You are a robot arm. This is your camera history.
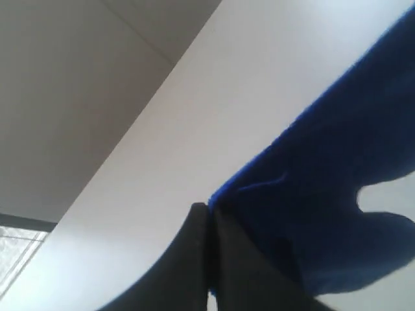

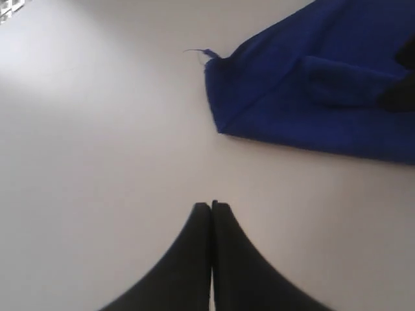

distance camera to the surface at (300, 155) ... 0.317 metres.
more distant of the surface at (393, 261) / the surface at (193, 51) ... The surface at (193, 51).
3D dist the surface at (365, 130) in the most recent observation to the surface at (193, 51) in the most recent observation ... 0.235 metres.
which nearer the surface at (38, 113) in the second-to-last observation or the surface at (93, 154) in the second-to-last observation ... The surface at (38, 113) in the second-to-last observation.
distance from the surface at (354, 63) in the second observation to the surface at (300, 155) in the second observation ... 0.106 metres.
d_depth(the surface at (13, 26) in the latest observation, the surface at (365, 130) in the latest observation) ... 0.372 metres.
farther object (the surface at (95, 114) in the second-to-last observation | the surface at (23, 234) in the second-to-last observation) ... The surface at (23, 234) in the second-to-last observation.
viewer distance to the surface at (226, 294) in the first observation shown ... 0.065 metres.
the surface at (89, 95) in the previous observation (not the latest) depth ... 1.100 metres.
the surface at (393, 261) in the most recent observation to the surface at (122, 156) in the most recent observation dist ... 0.316 metres.
